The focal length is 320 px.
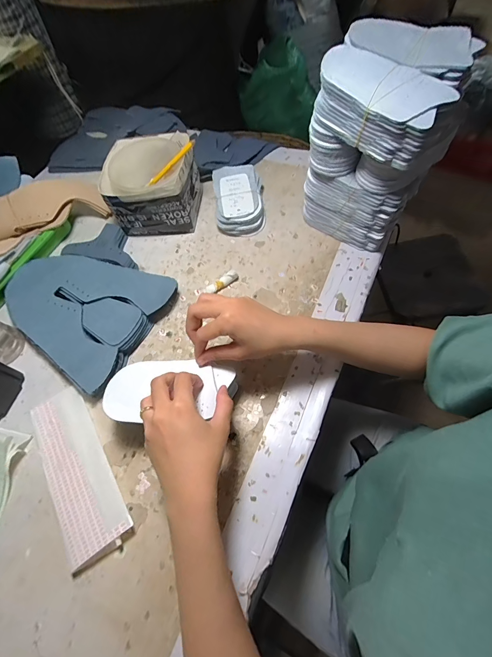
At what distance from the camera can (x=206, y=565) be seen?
0.862 feet

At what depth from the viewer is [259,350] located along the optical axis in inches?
13.77

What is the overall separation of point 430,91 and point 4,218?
2.141 ft

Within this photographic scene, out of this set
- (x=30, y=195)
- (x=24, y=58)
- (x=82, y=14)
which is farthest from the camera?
(x=82, y=14)

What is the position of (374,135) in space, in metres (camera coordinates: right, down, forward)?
(0.141, -0.210, 0.347)

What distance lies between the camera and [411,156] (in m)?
0.341

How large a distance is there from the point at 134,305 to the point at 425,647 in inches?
17.99

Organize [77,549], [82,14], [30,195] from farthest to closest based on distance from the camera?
[82,14] → [30,195] → [77,549]

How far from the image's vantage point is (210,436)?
30.2cm

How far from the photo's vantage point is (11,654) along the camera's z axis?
1.045 feet

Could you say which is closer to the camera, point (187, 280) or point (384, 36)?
point (384, 36)

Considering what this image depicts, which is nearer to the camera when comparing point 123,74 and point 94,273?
point 94,273

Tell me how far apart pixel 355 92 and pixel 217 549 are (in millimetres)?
459

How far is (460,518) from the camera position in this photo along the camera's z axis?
21.8 centimetres

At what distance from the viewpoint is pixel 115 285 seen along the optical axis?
1.621ft

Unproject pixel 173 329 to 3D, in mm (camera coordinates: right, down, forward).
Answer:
(-108, 2, 483)

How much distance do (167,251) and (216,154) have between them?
25.5cm

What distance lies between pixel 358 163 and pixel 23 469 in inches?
23.16

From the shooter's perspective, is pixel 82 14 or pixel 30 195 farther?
pixel 82 14

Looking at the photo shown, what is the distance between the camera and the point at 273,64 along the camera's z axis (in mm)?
1623

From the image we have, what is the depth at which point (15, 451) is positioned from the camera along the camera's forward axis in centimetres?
40.2

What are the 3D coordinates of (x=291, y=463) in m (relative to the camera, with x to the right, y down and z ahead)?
(0.054, 0.161, 0.374)

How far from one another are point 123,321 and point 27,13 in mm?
1007
